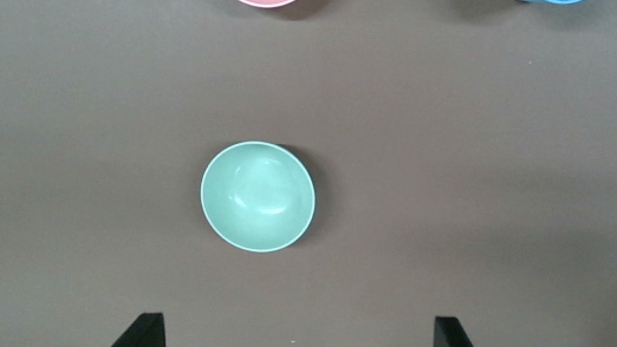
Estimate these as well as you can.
tool tip to the green bowl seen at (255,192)	0.43 m.
